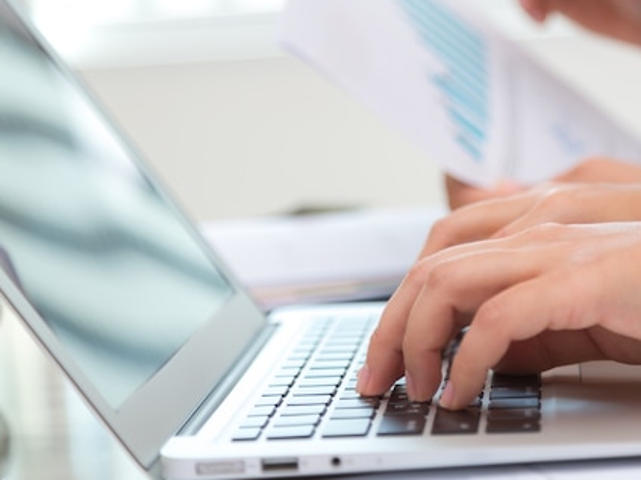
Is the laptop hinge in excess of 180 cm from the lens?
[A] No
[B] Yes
A

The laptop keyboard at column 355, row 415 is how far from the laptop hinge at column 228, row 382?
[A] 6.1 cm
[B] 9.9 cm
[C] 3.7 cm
B

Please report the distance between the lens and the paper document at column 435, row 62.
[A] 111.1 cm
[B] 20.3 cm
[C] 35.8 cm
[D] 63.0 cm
A

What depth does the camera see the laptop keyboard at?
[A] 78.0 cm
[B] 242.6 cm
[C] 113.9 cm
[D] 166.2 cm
A

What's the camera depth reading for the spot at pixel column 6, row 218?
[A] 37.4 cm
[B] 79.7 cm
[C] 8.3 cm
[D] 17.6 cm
B

